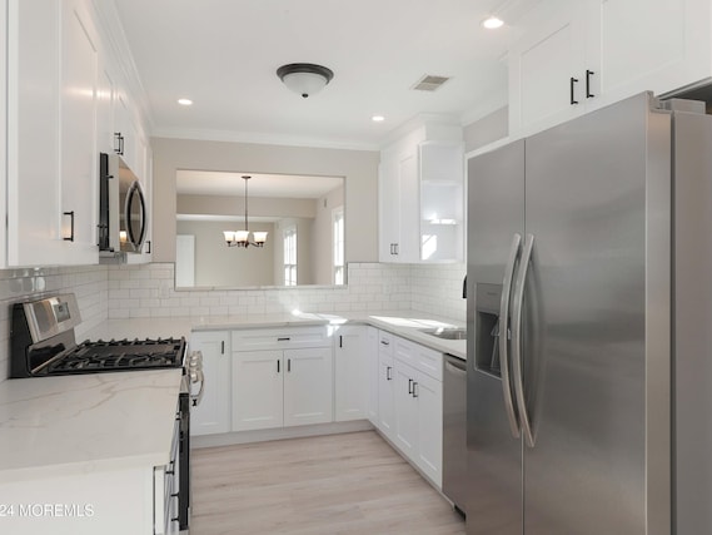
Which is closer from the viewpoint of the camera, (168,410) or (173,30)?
(168,410)

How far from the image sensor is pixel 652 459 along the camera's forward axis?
1.31 meters

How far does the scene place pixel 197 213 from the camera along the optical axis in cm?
708

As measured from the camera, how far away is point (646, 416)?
51.5 inches

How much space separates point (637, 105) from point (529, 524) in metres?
1.37

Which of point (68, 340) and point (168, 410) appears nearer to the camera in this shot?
point (168, 410)

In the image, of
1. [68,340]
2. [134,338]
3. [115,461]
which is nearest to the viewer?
[115,461]

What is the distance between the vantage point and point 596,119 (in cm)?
148

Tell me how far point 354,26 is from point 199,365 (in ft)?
6.09

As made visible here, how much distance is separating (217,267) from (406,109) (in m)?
4.64

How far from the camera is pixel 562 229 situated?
5.22 ft

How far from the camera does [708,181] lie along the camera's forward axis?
1374 mm

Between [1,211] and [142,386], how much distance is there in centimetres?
88

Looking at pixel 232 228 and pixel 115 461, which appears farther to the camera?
pixel 232 228

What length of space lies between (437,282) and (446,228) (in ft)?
1.82

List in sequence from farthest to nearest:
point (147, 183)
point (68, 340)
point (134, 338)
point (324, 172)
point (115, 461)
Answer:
1. point (324, 172)
2. point (147, 183)
3. point (134, 338)
4. point (68, 340)
5. point (115, 461)

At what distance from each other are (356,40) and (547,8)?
0.95 meters

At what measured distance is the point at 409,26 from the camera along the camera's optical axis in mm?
2471

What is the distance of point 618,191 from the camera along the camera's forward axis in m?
1.39

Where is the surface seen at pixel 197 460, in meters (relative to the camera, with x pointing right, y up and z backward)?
(-1.12, -1.36, -3.65)

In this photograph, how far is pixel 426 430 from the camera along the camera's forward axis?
3068 millimetres

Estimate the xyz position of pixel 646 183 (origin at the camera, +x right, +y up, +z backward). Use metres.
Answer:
(0.75, 0.22, -1.32)

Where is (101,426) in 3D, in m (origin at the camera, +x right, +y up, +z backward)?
(-0.70, -0.44, -1.43)
